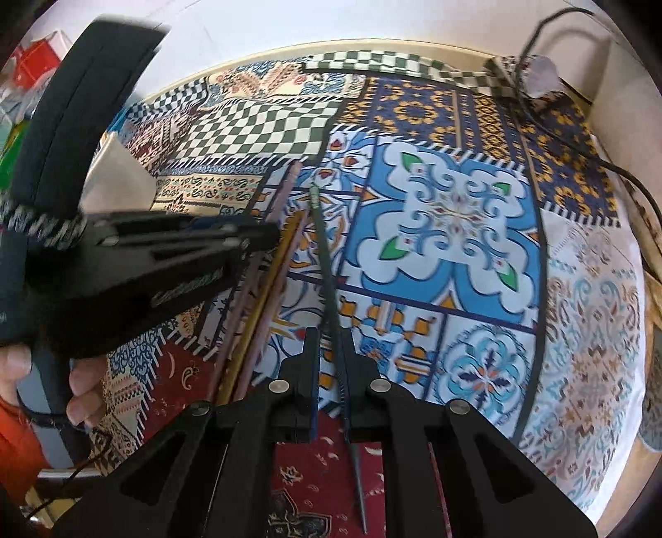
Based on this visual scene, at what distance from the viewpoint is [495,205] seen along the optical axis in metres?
0.15

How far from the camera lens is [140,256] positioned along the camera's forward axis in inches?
2.51

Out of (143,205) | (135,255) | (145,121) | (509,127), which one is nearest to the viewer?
(135,255)

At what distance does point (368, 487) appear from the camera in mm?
105

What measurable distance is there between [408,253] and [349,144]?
0.348 feet

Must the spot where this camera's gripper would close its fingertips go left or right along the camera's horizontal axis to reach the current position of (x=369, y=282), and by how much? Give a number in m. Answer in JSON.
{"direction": "right", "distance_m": 0.026}

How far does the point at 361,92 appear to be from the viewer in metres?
0.22

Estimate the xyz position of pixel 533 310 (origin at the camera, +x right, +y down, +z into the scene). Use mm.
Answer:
(129, 23, 117)

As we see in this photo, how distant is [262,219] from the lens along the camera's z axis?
0.598 feet

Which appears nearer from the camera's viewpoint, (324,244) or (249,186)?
(324,244)

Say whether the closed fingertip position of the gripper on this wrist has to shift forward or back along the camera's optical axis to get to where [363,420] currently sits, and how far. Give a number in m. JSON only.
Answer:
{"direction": "back", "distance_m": 0.065}

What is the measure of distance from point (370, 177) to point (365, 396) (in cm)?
15.1

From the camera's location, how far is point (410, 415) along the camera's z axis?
0.06 meters

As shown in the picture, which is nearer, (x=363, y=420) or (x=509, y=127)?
(x=363, y=420)

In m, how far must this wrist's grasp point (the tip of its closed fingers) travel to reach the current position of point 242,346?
0.06

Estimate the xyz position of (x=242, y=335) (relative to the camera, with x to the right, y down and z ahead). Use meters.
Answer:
(-0.051, 0.039, 0.153)

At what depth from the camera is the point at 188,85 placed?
0.30 metres

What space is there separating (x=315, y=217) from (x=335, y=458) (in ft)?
0.50

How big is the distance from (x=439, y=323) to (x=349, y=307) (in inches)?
2.06

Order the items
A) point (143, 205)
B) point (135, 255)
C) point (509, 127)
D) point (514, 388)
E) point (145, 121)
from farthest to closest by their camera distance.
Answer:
point (145, 121)
point (143, 205)
point (509, 127)
point (514, 388)
point (135, 255)

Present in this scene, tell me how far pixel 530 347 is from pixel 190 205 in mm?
287

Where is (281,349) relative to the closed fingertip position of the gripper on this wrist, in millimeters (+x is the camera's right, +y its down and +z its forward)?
(-26, 8, 16)

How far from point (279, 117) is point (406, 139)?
0.12 meters

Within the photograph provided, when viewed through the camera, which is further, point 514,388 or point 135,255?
point 514,388

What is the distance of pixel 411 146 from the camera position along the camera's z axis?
0.564ft

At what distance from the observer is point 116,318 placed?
0.05 meters

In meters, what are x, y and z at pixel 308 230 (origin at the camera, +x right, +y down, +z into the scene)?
(-0.010, -0.029, 0.170)
